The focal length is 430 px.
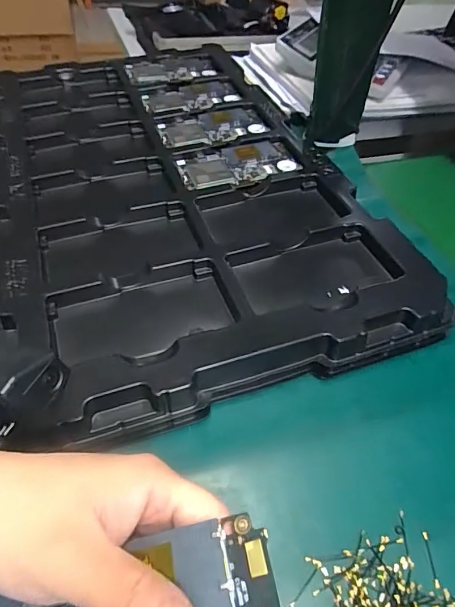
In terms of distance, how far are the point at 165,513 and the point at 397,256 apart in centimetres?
28.2

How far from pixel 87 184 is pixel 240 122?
0.644 ft

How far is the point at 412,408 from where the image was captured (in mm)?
299

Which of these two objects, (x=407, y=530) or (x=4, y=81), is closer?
(x=407, y=530)

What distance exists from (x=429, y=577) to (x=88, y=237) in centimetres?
35.0

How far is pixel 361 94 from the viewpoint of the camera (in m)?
0.477

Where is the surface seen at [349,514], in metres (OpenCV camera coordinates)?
(0.073, 0.125, 0.256)

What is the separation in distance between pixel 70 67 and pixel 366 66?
40.0 cm

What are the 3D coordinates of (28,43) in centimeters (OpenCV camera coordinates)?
(-74.0, -96.8, 159.4)

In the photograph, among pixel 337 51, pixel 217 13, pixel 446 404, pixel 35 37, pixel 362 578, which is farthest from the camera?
pixel 35 37

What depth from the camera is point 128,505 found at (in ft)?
0.532

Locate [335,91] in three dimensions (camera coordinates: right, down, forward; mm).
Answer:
(117, -229, 463)

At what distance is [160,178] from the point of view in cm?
45.7

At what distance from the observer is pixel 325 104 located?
475 mm

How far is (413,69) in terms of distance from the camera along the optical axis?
0.625 metres

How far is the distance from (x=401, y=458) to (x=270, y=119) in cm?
39.8

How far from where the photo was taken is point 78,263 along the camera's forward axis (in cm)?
38.0

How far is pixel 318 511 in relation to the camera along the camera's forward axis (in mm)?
257

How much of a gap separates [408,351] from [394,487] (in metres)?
0.112

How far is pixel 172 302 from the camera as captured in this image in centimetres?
35.8

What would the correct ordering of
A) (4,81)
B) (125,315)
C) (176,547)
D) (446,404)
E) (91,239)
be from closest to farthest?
(176,547) < (446,404) < (125,315) < (91,239) < (4,81)

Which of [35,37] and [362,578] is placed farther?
[35,37]

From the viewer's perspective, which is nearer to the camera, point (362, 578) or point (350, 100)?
point (362, 578)
